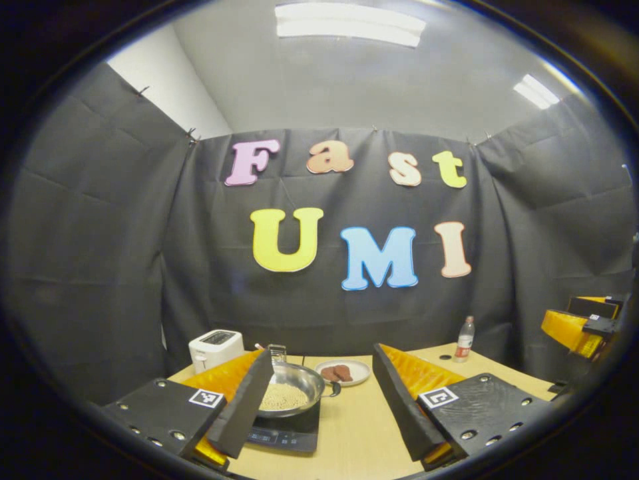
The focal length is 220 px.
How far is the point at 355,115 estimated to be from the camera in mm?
2267

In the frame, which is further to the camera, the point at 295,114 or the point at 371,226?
the point at 295,114

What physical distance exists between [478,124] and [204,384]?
3370 millimetres

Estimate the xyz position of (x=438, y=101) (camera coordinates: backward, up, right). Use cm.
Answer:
(-172.3, 190.7, 141.0)

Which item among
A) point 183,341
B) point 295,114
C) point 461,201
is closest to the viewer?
point 183,341

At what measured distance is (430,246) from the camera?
101.6 cm

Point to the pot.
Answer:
[290, 388]

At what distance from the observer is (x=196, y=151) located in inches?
46.55

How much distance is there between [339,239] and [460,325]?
903 millimetres

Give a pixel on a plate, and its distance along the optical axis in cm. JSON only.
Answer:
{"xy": [359, 373], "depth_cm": 67.9}

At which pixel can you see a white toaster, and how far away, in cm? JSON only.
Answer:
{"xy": [215, 346], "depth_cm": 57.1}

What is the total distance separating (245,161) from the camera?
117.0 centimetres

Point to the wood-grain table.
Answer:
(357, 433)

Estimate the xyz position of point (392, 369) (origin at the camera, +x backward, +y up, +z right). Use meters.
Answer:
(-0.099, -0.087, 0.043)

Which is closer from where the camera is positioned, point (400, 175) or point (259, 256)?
point (259, 256)

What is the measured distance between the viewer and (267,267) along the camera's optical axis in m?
0.998

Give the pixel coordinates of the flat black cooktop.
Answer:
[287, 437]

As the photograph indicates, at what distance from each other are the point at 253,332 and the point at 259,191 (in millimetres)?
840

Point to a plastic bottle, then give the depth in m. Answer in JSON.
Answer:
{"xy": [464, 339], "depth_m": 0.628}

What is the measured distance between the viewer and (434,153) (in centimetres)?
115.4

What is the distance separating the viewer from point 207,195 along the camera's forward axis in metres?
1.092

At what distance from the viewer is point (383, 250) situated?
101.5cm

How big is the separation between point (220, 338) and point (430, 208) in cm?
123.8
